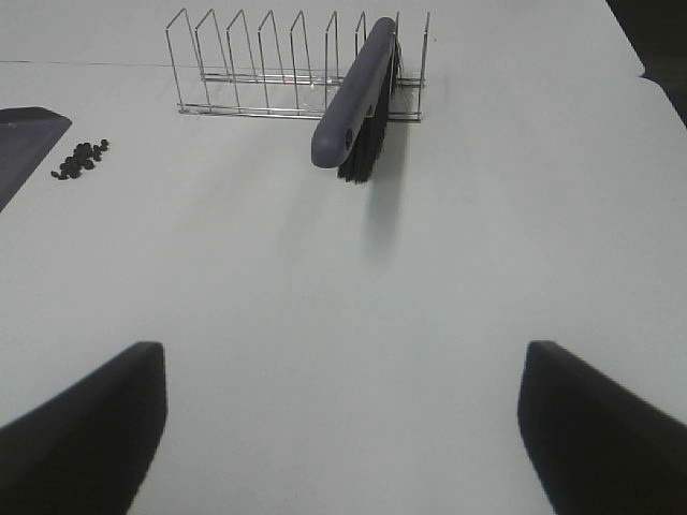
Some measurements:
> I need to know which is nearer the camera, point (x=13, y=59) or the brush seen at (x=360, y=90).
The brush seen at (x=360, y=90).
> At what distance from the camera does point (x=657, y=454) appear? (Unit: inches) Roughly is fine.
3 inches.
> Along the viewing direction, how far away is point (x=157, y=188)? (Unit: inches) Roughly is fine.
22 inches.
